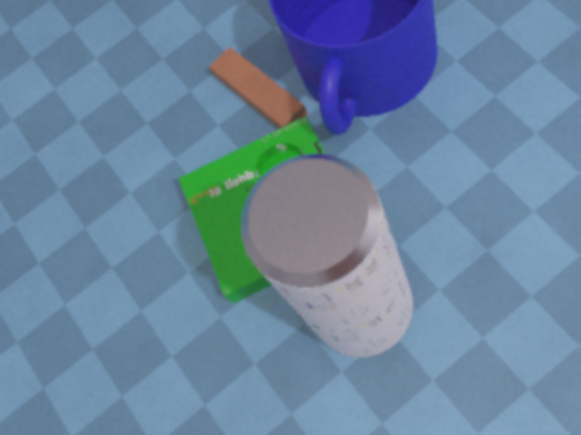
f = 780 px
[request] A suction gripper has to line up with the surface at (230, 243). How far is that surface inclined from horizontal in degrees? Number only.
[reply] 0
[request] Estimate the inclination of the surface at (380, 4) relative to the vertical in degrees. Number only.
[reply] 89
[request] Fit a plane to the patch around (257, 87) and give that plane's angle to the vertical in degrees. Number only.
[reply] 90
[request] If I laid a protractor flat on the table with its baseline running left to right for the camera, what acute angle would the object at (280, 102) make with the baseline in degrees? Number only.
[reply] 45
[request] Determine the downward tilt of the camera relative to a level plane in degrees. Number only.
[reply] 64
